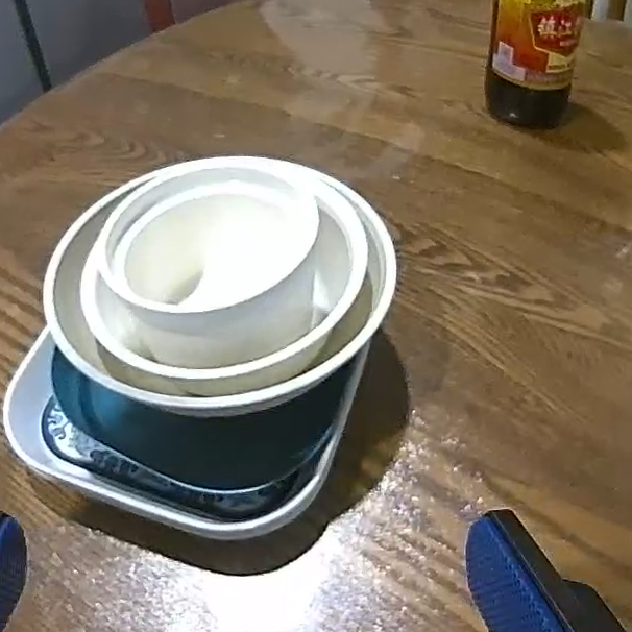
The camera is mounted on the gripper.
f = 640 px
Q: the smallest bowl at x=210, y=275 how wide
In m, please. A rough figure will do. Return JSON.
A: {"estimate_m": 0.08}
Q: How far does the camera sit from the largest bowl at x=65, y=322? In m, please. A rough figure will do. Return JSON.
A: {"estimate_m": 0.24}
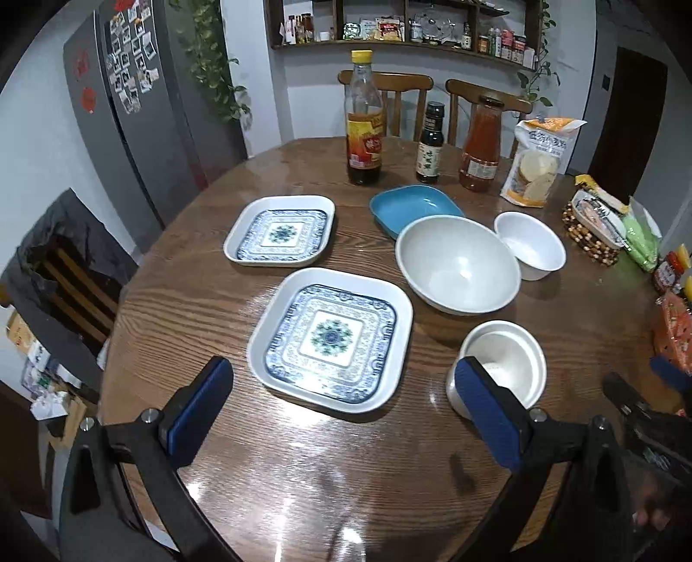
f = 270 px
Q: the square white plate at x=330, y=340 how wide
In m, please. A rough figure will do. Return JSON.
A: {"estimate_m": 0.15}
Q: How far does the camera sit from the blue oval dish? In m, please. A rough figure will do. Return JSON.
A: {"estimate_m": 0.40}
